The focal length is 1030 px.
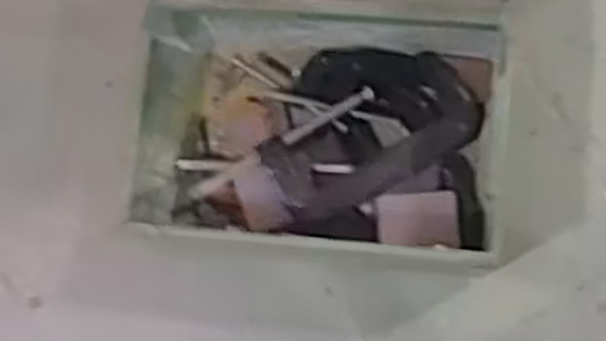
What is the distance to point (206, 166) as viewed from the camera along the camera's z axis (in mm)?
1468

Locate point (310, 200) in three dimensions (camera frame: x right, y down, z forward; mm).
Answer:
(10, 41, 1406)

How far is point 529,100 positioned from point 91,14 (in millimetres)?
647

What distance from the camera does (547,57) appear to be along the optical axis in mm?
1456

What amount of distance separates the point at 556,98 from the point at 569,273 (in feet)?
0.801

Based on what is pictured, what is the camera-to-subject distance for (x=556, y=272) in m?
1.407

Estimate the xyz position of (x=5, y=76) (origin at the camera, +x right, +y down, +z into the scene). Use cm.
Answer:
(-43.8, -13.9, 152.4)

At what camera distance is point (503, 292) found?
142.0cm

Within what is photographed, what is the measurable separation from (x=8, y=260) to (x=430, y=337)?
610 millimetres

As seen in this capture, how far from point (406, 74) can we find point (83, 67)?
0.471 metres

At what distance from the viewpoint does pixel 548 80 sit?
1453 mm

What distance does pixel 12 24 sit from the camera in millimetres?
1528

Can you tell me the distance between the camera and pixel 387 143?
142.2 centimetres

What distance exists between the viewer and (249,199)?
1.392 m

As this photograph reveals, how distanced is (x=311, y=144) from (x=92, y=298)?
38.3cm

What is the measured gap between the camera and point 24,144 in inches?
59.25

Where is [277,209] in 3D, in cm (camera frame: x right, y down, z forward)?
(-3.4, 5.3, 140.1)

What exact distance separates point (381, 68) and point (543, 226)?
310 millimetres
